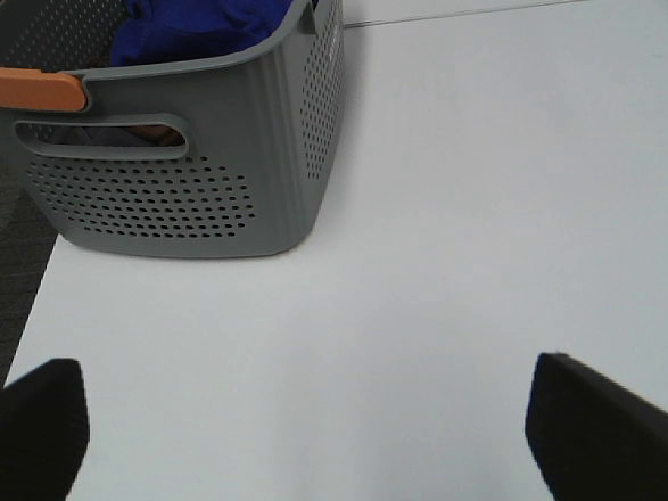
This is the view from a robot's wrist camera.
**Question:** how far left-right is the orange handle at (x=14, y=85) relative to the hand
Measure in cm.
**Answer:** left 17.0

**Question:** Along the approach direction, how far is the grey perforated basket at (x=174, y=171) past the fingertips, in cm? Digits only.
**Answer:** 28.1

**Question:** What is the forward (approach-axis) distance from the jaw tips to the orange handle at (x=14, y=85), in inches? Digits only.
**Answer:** 9.8

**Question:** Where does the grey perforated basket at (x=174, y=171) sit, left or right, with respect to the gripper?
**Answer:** left

